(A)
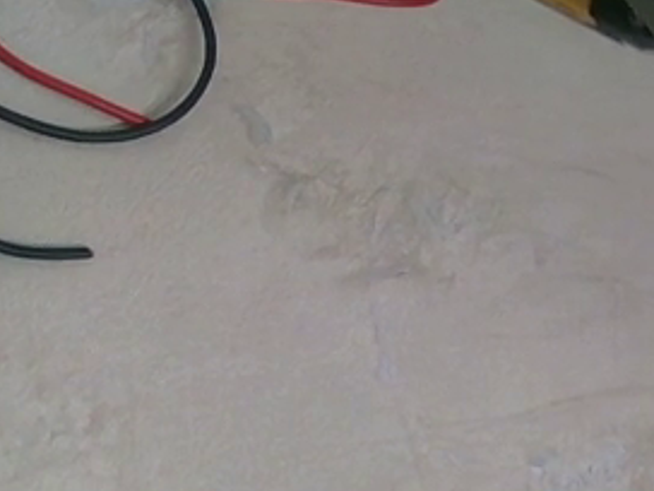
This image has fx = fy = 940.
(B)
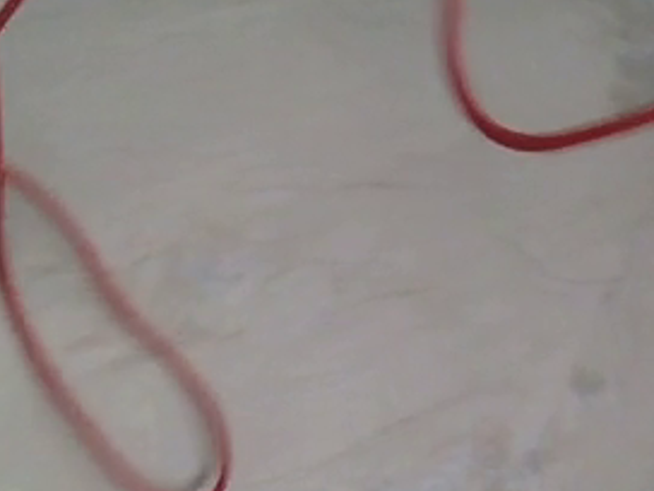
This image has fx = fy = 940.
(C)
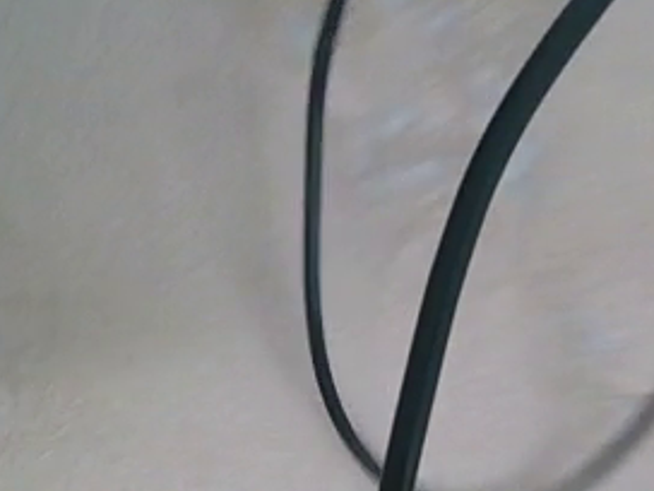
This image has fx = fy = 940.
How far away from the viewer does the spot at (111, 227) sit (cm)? I'd say 18.8 centimeters.
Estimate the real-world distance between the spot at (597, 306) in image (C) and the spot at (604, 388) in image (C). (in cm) 1.9 centimeters or so.
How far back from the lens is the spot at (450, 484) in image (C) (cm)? About 20.0 centimeters.
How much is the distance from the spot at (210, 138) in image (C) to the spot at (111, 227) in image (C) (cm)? roughly 2.7 centimeters
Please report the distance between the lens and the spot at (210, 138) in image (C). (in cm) It's 19.5 centimeters away.
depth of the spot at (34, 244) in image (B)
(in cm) It's about 28.7 centimeters away.
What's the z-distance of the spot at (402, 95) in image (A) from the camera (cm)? About 33.4 centimeters from the camera.
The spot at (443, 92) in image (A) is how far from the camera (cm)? 34.6 centimeters.
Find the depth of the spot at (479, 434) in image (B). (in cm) Approximately 37.5 centimeters.
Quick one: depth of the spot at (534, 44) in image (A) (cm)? About 38.1 centimeters from the camera.
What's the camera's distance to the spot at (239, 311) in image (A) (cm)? It's 28.2 centimeters away.
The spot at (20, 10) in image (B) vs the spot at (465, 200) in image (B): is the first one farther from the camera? no
